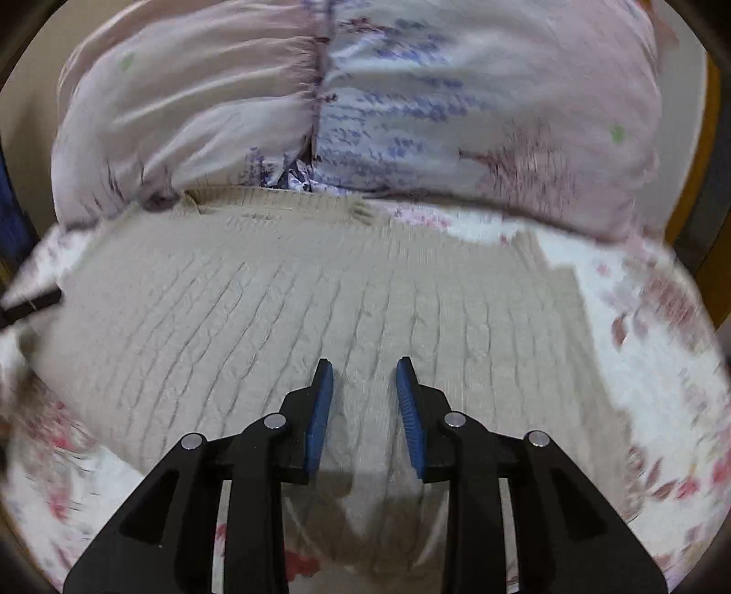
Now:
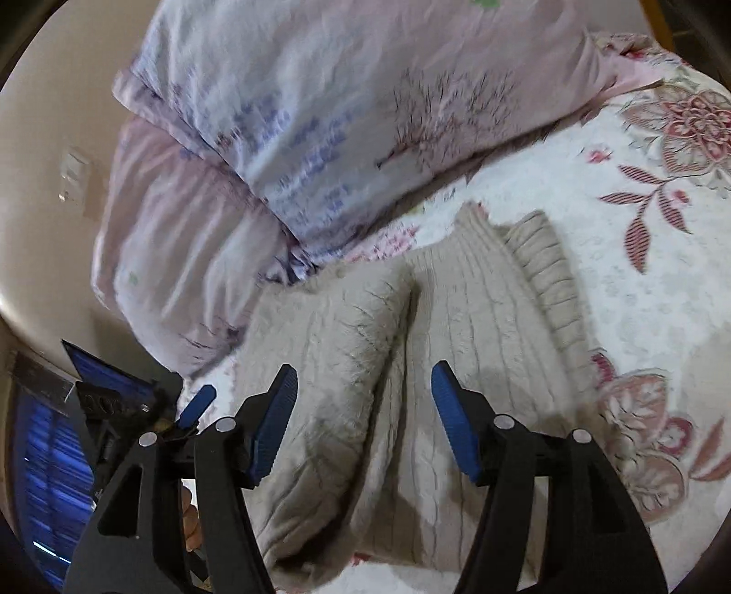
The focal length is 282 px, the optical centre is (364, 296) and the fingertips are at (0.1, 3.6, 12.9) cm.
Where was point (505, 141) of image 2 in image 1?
[545, 218]
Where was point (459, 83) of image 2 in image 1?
[560, 160]
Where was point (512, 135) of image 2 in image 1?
[554, 218]
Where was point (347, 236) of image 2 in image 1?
[369, 185]
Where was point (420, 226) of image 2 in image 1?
[452, 223]
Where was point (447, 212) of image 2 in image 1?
[481, 230]
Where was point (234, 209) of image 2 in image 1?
[292, 80]
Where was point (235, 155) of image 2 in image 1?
[352, 42]
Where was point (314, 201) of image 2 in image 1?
[381, 133]
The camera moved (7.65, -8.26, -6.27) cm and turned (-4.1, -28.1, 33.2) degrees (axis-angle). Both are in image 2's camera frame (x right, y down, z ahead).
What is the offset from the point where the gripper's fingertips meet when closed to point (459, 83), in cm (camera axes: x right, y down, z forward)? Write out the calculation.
In image 1: (560, 160)
Lens distortion: too large to triangulate
Depth ≈ 15.6 cm
Right of the camera ≈ 7.0 cm
Down from the camera ≈ -15.8 cm
Offset = (right, down, depth) - fingertips = (7.0, -15.8, 15.6) - (0.1, 3.6, 12.9) = (6.9, -19.4, 2.7) cm
Between the fingers? no
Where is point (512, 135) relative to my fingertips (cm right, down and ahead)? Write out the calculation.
In image 1: (554, 218)
Lens distortion: too large to triangulate
Depth ≈ 19.0 cm
Right of the camera ≈ 12.8 cm
Down from the camera ≈ -13.9 cm
Offset = (right, down, depth) - fingertips = (12.8, -13.9, 19.0) - (0.1, 3.6, 12.9) = (12.7, -17.5, 6.1) cm
Between the fingers? no
